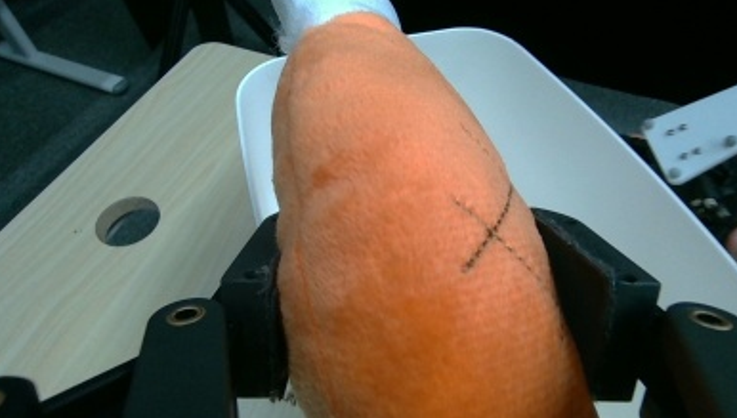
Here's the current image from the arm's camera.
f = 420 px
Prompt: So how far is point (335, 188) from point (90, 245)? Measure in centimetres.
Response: 34.2 centimetres

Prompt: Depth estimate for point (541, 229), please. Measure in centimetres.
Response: 8.6 centimetres

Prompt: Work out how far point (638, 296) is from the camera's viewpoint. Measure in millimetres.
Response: 66 millimetres

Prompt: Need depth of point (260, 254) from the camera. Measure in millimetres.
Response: 80 millimetres

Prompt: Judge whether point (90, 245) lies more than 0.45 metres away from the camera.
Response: no

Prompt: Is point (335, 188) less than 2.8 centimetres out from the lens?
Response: no

